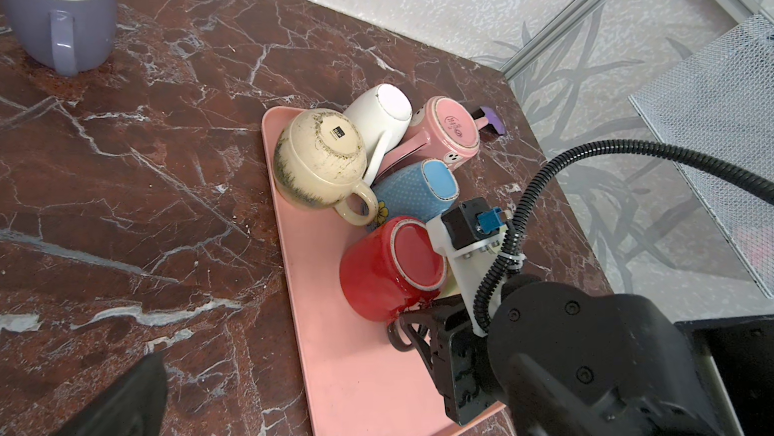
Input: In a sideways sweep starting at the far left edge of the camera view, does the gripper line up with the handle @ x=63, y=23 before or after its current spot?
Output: Before.
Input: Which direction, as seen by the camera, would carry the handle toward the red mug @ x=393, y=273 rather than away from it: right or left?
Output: Right.
